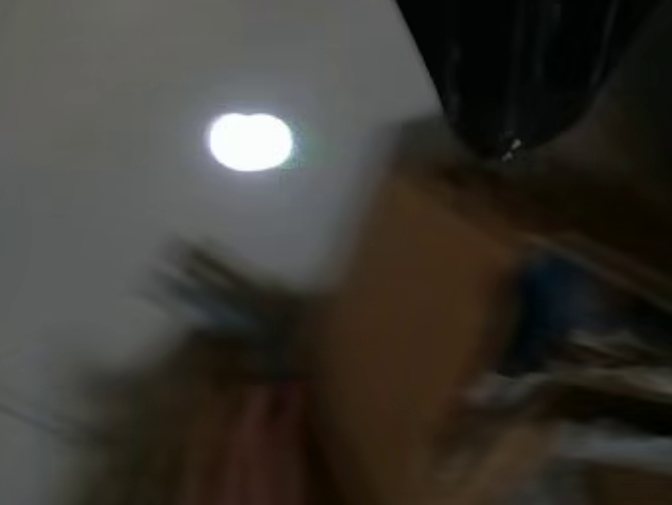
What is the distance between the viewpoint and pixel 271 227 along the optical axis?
0.850 meters

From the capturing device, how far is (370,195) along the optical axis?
837mm

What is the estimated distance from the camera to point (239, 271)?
0.863 meters

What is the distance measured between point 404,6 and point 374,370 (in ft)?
2.199

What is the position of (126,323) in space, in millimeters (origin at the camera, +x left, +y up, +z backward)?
(219, -74, -870)

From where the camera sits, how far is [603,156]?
80.6 centimetres

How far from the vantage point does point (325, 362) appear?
0.817 m

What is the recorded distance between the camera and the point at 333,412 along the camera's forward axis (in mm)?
779

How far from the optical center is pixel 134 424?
0.903m

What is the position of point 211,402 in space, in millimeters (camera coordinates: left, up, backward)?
(123, -151, -820)

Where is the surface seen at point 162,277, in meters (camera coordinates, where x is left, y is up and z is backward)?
(0.180, -0.026, -0.859)

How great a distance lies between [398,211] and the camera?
763 mm

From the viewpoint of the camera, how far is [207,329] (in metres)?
0.877
